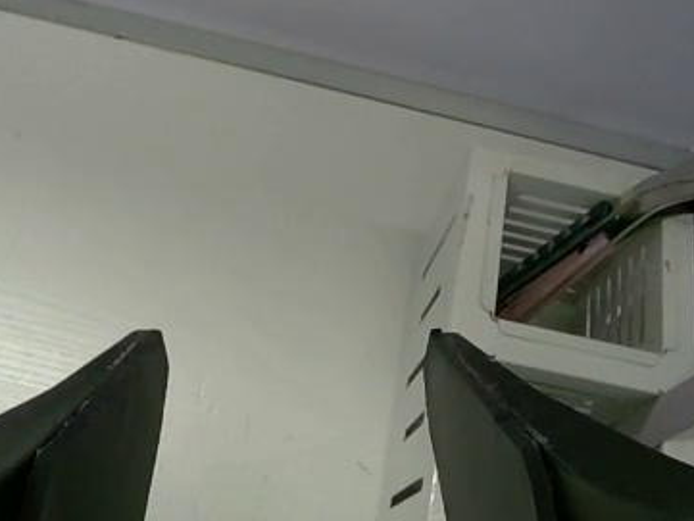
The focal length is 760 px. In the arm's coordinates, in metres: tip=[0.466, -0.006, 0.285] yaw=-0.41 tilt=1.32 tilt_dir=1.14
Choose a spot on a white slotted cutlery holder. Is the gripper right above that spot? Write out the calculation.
White slotted cutlery holder: at (475, 245)
Where the gripper would land: (247, 517)
Gap right in the image ≈ 0.094 m
Gap up in the image ≈ 0.101 m
Image right, in the arm's axes = (cos(yaw), sin(yaw)) = (cos(-0.41), sin(-0.41)) = (0.917, -0.399)
Image up, in the arm's axes = (-sin(yaw), cos(yaw)) = (0.399, 0.917)
Move = gap right × image right + gap up × image up = 0.094 × (0.917, -0.399) + 0.101 × (0.399, 0.917) = (0.126, 0.055) m
Target = tip + move = (0.466, -0.006) + (0.126, 0.055) = (0.592, 0.049) m
Distance to move = √(0.126² + 0.055²) = 0.137 m
Lined up (within 0.02 m)? 0.137 ≥ 0.02, so no
